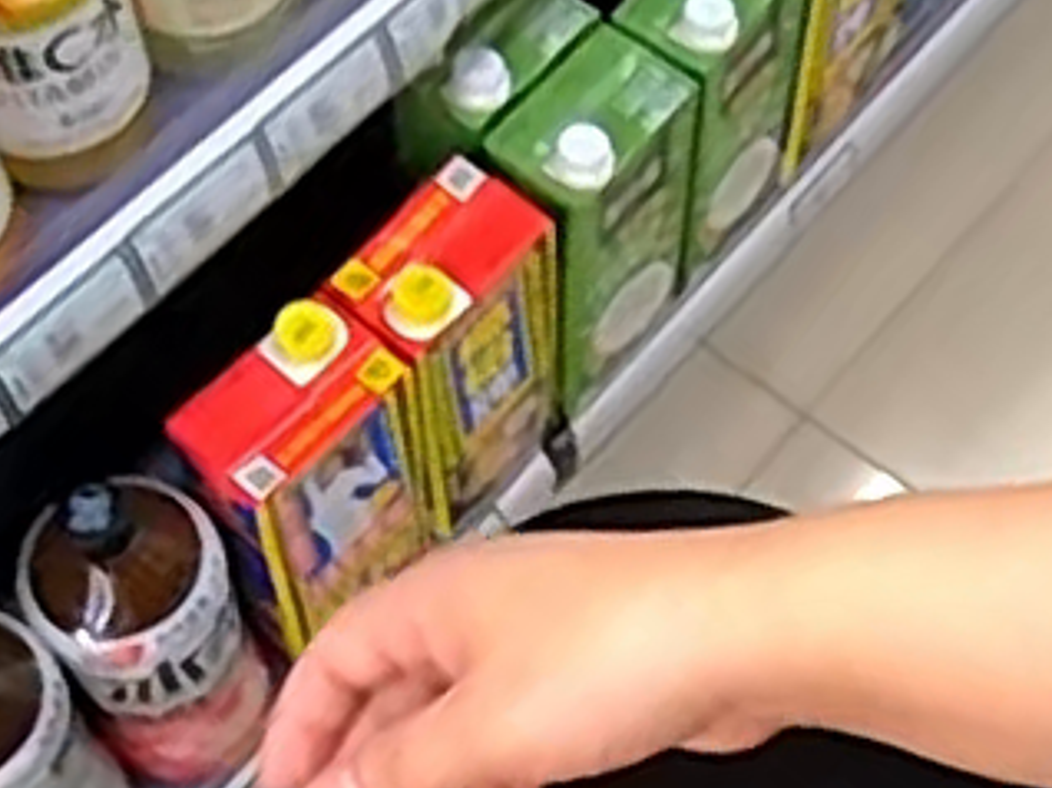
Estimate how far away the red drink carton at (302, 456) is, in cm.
84.2
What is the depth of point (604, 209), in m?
0.877
